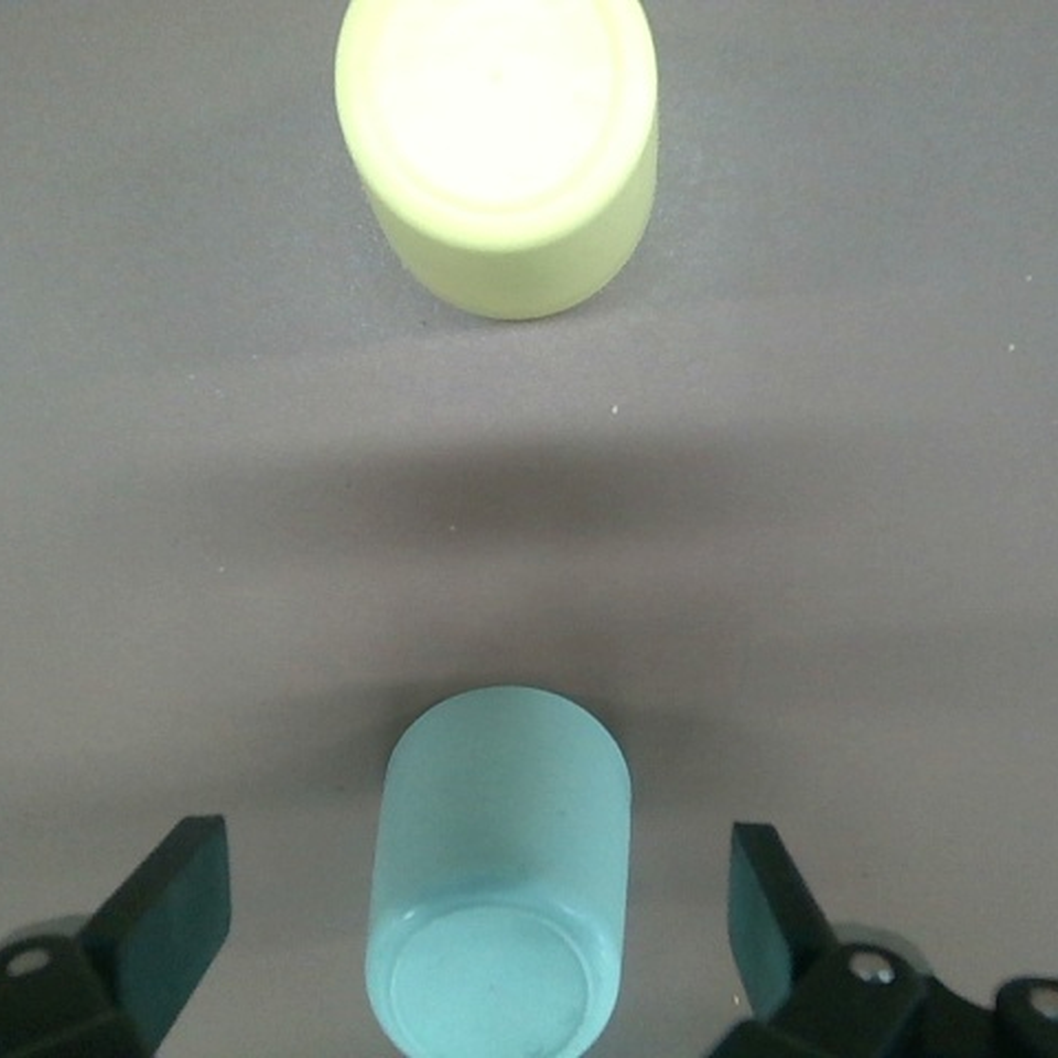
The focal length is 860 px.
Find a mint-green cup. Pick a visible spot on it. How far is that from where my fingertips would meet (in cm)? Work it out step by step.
Where the fingertips would meet: at (487, 843), depth ≈ 16.4 cm
Mint-green cup: at (505, 805), depth ≈ 20.0 cm
Forward = object depth − fingertip depth = 20.0 − 16.4 = 3.6 cm
Right of the fingertips ≈ 0.2 cm
Down from the fingertips ≈ 0.4 cm
Straight-line distance = √(forward² + right² + down²) = √(3.6² + 0.2² + 0.4²) = 3.6 cm
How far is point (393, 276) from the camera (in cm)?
23.1
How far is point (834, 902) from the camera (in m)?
0.27
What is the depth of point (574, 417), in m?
0.24
